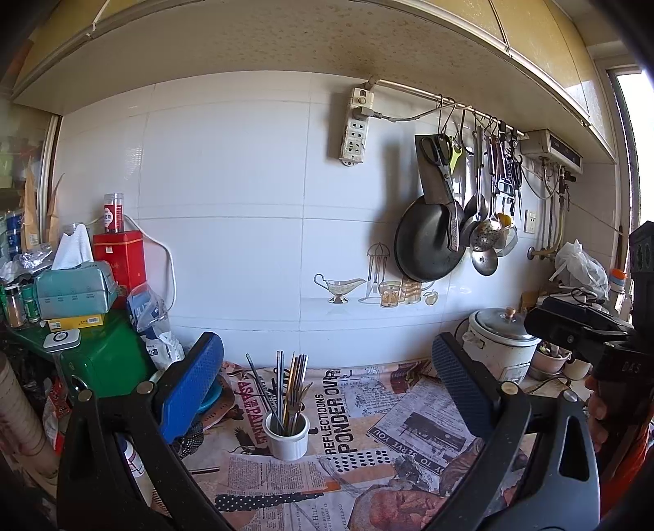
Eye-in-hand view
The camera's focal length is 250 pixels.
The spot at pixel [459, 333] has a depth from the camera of 68 centimeters.
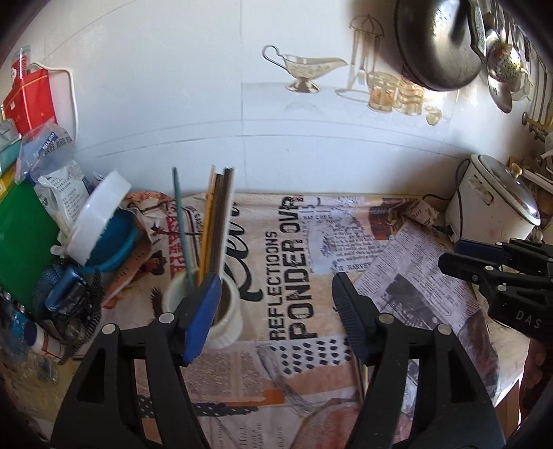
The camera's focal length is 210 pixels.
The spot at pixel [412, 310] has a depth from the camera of 29 centimeters.
